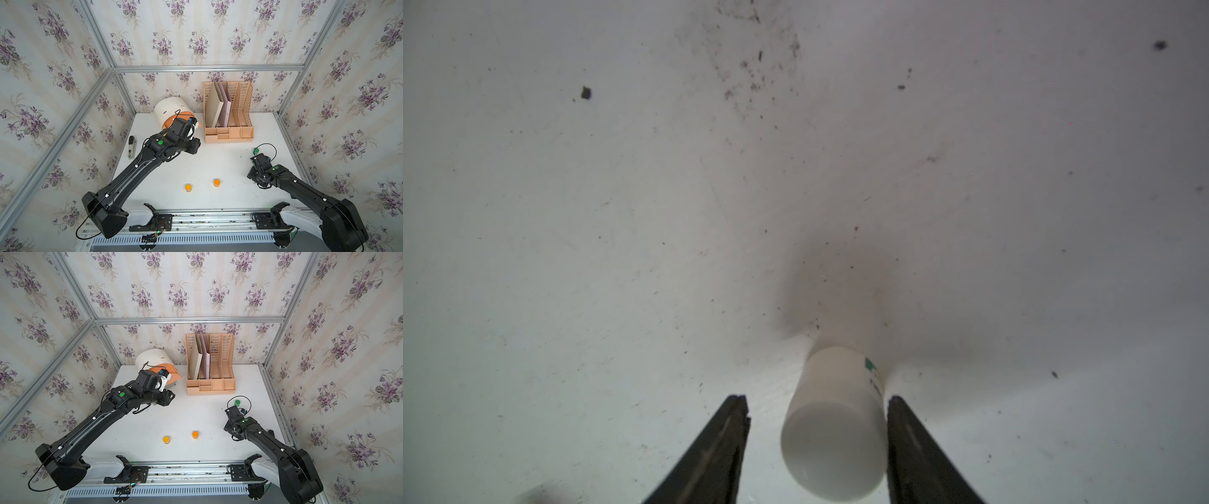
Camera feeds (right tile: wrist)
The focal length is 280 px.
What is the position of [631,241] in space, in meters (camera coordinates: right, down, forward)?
(-0.080, -0.004, 0.127)

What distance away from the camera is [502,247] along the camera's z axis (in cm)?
14.3

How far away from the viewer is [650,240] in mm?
125

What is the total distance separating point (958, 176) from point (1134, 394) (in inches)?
3.62

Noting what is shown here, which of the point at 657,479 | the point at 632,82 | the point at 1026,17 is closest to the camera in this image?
the point at 1026,17

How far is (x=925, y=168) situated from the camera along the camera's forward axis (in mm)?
99

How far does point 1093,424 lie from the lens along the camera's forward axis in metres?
0.101

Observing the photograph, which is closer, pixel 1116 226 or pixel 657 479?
pixel 1116 226

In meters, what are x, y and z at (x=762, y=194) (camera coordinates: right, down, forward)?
(-0.018, -0.020, 0.112)

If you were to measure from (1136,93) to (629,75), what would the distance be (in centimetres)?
17.5

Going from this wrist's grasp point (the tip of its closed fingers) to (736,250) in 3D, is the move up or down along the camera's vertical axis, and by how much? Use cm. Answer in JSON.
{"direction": "up", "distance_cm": 5.1}

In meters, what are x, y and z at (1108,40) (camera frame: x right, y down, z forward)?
(0.089, -0.058, 0.083)

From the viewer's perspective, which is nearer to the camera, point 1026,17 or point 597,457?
point 1026,17

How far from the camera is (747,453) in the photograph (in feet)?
0.439

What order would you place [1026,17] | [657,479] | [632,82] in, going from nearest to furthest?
[1026,17] < [632,82] < [657,479]

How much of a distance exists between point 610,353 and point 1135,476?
22.0 centimetres

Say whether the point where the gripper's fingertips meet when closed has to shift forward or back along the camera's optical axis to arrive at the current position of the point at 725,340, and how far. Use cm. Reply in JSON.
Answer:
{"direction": "forward", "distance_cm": 3.0}

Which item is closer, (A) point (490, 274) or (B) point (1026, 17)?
(B) point (1026, 17)

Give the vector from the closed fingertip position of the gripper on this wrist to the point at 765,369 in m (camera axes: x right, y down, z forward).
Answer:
(-0.019, -0.002, 0.029)

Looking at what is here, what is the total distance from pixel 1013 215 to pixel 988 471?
94mm

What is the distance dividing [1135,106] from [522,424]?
303 mm

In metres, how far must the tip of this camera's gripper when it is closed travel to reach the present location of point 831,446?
0.015

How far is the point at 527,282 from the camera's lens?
0.469 ft

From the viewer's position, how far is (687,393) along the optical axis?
5.29 inches

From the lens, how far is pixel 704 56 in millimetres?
108

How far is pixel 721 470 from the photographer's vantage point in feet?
0.247
